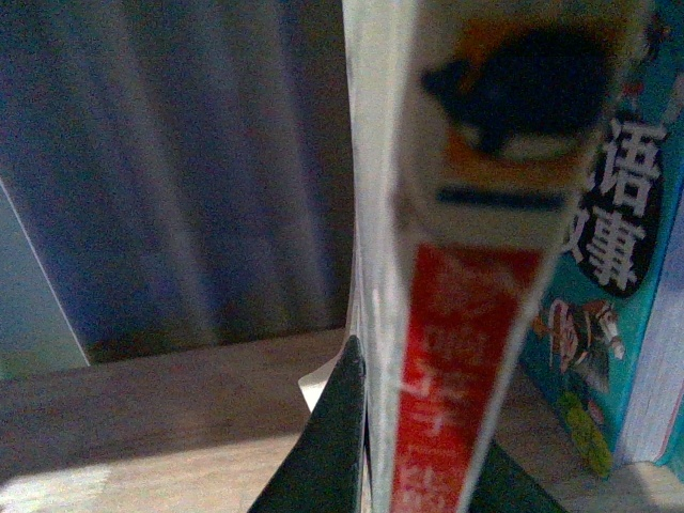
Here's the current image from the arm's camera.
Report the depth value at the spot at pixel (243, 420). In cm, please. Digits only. 33.5
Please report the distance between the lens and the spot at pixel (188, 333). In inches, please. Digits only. 20.6
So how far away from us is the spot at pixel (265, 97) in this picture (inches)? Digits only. 16.1
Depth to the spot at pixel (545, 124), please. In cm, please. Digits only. 5.2
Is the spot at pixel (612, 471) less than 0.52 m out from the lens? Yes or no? Yes.
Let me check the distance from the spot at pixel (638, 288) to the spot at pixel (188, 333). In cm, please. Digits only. 46.6
